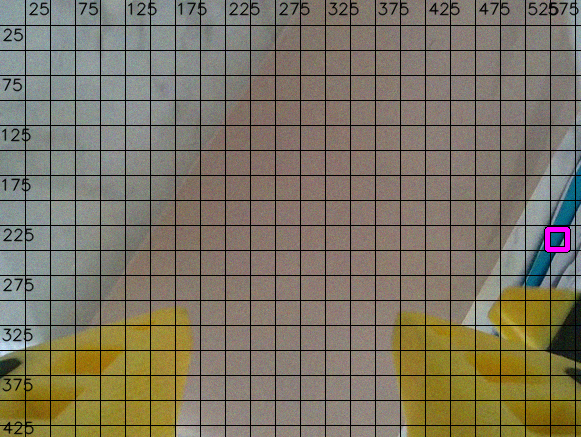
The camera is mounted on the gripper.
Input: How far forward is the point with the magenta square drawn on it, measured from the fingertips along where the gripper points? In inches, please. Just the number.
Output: 8.3
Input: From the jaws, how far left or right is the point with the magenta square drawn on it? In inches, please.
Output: right: 9.6
